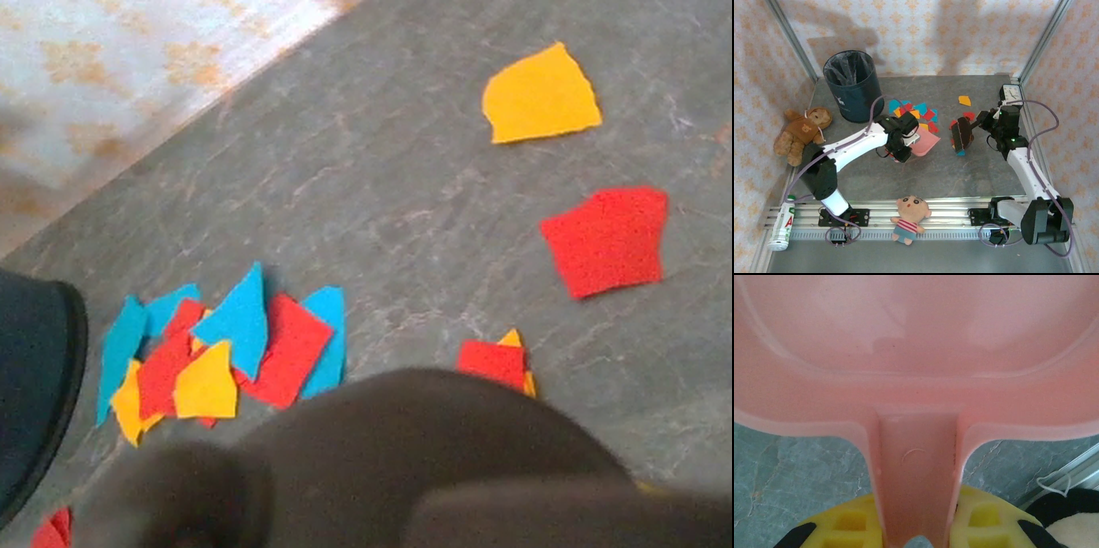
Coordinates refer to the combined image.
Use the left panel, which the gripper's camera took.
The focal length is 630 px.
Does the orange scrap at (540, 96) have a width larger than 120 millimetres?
No
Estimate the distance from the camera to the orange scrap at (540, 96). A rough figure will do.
About 353 millimetres
